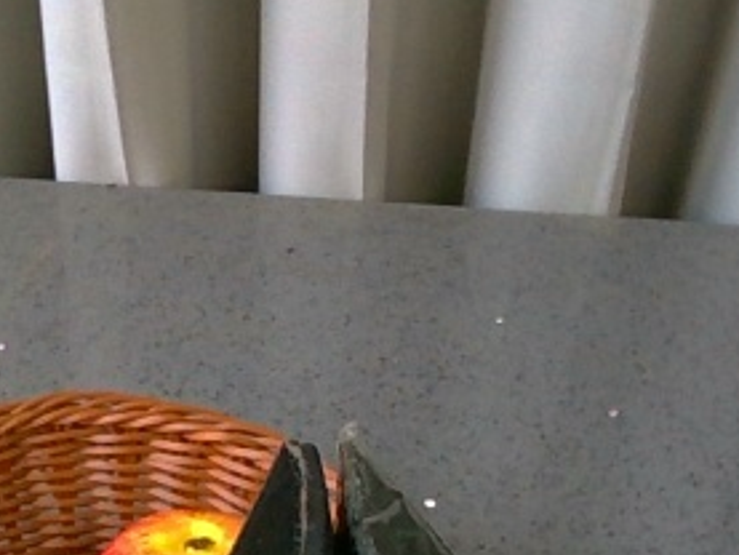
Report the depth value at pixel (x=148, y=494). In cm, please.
Roughly 38.7 centimeters.

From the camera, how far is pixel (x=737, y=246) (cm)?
Roughly 66.0 centimeters.

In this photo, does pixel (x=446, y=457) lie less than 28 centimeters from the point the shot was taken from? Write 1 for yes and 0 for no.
0

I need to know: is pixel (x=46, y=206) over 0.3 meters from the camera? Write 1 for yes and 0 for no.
1

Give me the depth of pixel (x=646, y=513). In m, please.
Roughly 0.469 meters.

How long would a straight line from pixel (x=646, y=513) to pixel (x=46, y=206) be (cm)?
Roughly 38.7 centimeters.

